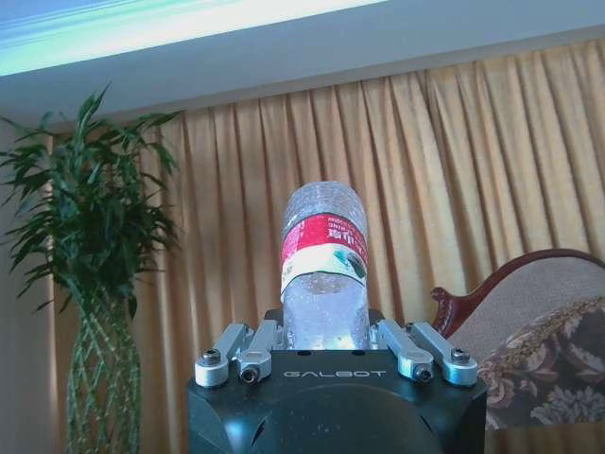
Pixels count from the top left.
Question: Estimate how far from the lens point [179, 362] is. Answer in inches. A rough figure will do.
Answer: Approx. 92 in

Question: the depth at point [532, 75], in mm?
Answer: Approx. 2365 mm

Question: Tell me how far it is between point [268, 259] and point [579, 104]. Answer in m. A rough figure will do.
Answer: Approx. 2.18 m

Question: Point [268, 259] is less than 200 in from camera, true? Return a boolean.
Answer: True

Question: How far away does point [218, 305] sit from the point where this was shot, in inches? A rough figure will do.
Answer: Approx. 93 in

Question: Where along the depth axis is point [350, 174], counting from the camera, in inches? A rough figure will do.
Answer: Approx. 94 in

